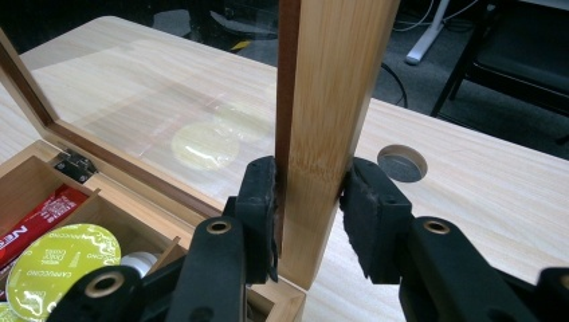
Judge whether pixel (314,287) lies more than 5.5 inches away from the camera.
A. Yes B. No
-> A.
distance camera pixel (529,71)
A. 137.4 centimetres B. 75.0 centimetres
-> B.
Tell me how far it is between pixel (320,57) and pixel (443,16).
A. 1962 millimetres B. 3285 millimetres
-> A.
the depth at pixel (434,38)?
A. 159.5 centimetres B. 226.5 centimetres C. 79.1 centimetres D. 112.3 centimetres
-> A.
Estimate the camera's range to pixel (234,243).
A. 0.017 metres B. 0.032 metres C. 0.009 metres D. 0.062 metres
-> D.
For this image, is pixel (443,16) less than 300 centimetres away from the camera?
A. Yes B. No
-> A.
